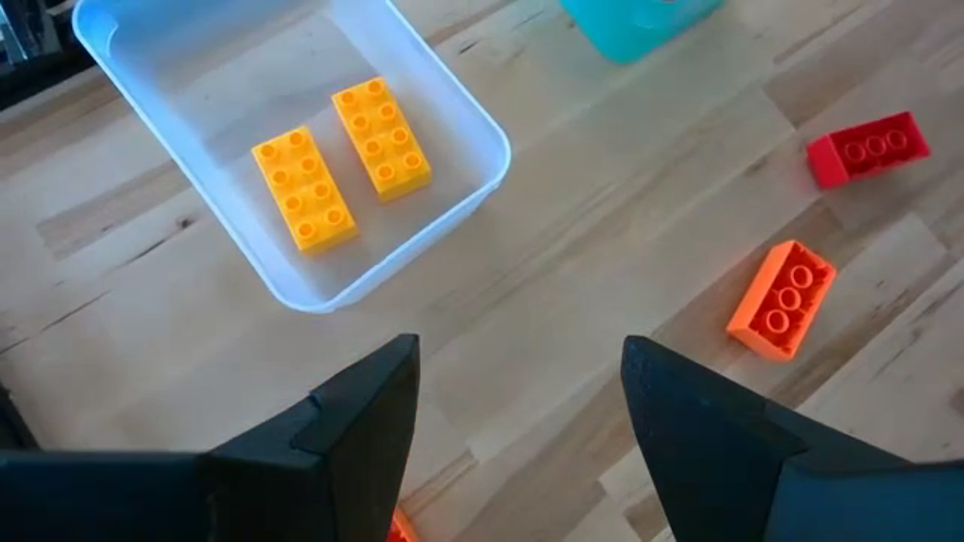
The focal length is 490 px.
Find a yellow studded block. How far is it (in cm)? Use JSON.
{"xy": [369, 112], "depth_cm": 27.3}
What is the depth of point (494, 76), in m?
0.311
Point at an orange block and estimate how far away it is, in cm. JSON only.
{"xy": [785, 295], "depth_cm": 28.7}
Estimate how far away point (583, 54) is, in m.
0.321
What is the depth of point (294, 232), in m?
0.257
